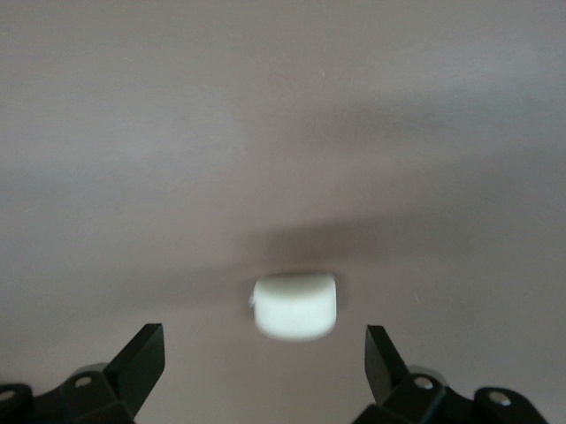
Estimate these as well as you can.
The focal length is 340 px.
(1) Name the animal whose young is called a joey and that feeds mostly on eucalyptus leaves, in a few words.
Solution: The koala
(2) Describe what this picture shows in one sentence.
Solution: A small, white, rounded object sits on a plain grey surface, with the two black fingers of an open gripper at the bottom of the view.
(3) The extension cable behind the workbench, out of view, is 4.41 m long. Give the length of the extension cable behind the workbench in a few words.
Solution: 4.41 m
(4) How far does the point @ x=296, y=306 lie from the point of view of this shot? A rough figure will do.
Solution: Maybe 235 millimetres.
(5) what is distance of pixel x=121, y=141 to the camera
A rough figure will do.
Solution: Maybe 252 millimetres.
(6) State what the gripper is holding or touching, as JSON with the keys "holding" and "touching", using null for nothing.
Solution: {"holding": null, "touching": null}
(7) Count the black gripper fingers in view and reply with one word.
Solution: Two
